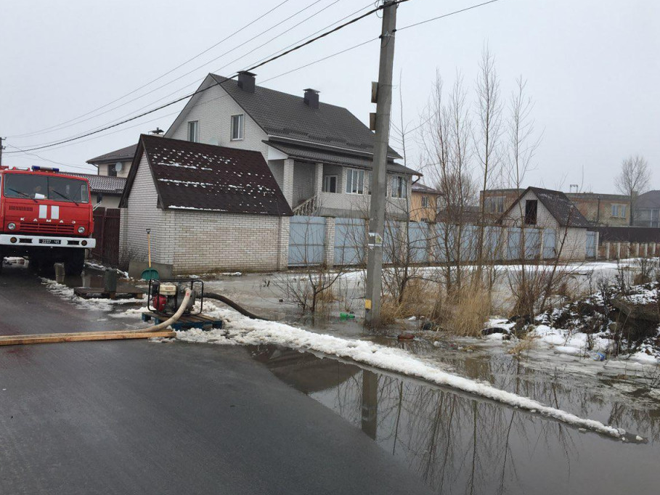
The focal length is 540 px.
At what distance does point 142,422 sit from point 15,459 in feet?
3.47

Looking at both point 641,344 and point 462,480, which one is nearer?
point 462,480

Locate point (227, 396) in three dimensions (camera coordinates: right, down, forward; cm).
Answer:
(-107, 156, 562)

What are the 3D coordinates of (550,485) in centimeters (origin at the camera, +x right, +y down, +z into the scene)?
(164, 177, 407)

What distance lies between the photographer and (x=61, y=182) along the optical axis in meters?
14.8

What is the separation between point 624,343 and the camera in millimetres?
8574

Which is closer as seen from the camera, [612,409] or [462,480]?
[462,480]

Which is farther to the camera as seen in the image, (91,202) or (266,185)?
(266,185)

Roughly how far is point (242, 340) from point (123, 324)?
234 centimetres

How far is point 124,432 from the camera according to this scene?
14.8ft

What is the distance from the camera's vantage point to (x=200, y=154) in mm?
19047

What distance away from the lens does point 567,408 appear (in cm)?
579

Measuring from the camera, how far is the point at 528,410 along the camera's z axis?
5657 mm

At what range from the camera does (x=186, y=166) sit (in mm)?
18063

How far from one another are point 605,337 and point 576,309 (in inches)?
47.7

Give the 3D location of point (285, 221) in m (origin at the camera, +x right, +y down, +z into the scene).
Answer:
(-1.64, -0.95, 19.75)

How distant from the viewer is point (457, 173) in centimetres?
1125

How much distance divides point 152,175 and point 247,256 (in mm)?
4207

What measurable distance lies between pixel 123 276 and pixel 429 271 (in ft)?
30.9

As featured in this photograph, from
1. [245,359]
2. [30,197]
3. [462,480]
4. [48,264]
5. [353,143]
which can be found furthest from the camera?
[353,143]

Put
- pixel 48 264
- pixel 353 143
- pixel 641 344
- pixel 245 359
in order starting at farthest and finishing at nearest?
pixel 353 143
pixel 48 264
pixel 641 344
pixel 245 359

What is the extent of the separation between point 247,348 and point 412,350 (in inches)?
96.6

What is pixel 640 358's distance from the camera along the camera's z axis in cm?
806
